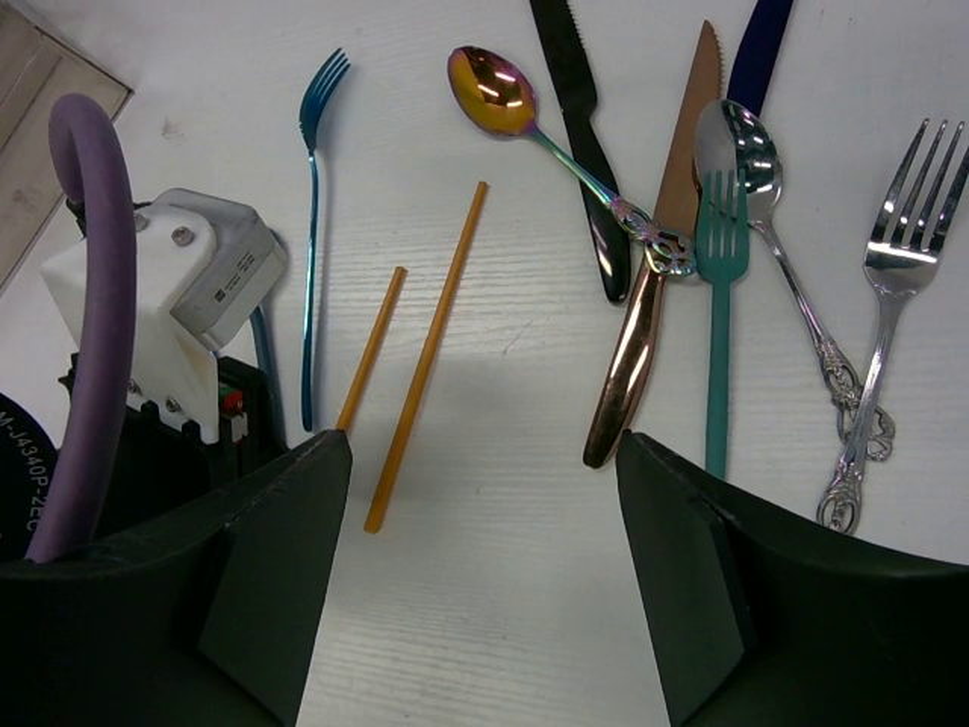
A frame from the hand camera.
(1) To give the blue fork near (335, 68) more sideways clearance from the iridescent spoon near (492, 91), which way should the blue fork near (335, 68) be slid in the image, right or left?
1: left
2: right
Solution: 1
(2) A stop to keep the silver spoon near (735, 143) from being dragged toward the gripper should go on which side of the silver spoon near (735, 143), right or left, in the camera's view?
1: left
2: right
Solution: 1
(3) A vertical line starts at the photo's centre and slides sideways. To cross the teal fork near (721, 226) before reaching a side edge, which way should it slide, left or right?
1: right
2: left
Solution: 1
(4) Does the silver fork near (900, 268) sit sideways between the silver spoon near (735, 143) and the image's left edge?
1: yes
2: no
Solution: 2
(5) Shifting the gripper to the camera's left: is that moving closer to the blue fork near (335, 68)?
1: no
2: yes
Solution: 2
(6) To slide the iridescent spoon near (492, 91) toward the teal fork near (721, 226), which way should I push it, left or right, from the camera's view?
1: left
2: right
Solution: 2
